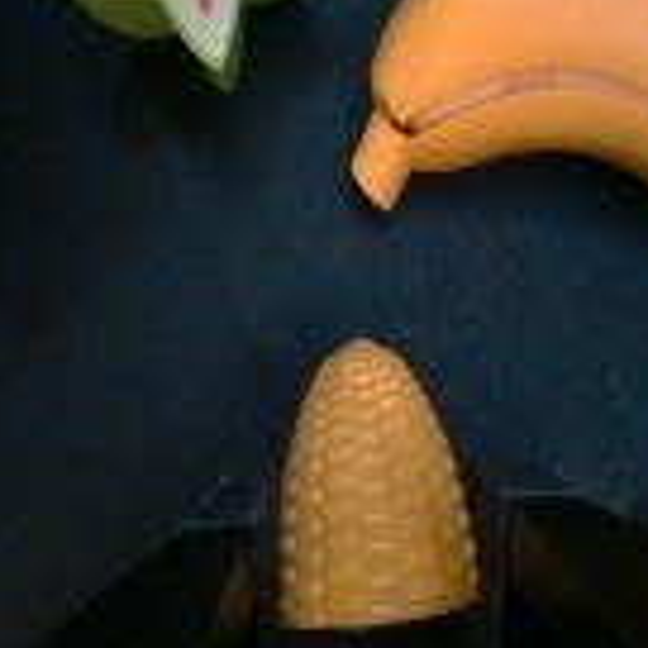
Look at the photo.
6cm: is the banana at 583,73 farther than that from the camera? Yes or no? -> yes
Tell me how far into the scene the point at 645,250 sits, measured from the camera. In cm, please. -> roughly 16.0cm
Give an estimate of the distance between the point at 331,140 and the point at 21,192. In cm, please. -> roughly 6.8cm
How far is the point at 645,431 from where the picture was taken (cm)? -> roughly 15.6cm
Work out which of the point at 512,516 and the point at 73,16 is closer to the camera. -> the point at 512,516
